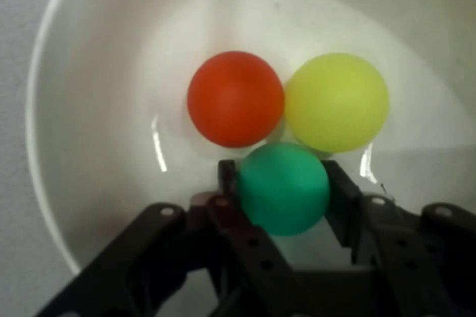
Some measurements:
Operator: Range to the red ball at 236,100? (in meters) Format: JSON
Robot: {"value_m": 0.144}
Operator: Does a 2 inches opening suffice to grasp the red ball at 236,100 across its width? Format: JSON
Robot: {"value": true}
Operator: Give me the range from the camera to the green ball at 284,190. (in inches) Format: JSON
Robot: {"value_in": 5.6}
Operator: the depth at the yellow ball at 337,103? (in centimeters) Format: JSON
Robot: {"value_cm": 13.8}
